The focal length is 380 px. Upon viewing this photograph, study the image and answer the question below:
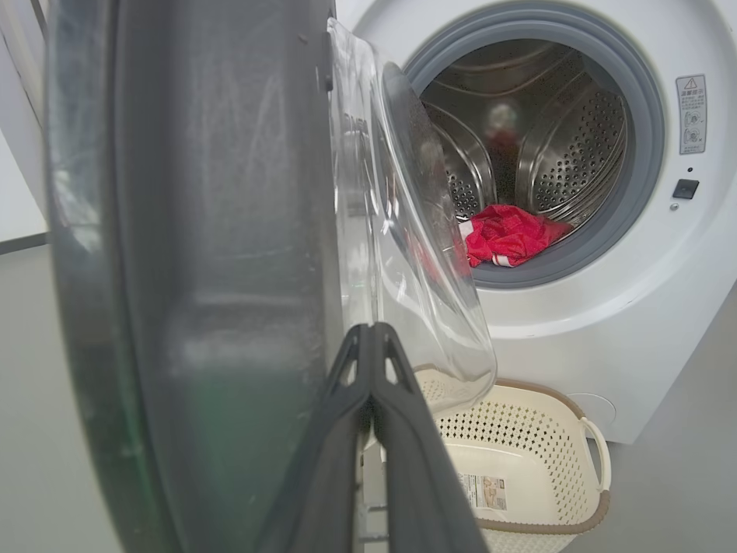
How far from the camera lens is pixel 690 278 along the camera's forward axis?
1.477ft

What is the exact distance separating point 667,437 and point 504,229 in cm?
51.4

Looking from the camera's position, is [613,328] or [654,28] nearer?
[654,28]

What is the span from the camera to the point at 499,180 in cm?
81.6

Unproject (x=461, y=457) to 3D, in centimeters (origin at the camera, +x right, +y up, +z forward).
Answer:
(16.1, -31.4, 63.5)

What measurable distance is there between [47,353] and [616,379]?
1.21 metres

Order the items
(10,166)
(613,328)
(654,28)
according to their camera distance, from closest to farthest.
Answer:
(654,28)
(613,328)
(10,166)

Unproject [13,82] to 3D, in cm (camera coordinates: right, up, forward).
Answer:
(-119.3, 65.6, 128.5)

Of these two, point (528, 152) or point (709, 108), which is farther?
point (528, 152)

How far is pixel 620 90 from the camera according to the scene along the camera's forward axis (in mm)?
396

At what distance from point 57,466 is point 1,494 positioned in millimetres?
86

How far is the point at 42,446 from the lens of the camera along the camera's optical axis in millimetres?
688

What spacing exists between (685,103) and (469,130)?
1.442 feet

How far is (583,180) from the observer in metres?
0.77

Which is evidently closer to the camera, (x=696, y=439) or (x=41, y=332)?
(x=696, y=439)

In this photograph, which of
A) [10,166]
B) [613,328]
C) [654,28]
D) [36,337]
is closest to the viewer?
[654,28]

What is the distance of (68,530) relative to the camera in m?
0.56

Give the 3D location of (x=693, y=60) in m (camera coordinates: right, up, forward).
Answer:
(0.323, 0.217, 0.361)

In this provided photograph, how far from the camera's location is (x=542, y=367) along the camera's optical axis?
579 mm

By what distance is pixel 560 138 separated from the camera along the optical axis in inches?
29.11

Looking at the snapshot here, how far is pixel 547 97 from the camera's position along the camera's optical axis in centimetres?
70.9

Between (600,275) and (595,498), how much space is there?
0.29 m

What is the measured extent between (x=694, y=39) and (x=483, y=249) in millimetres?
322
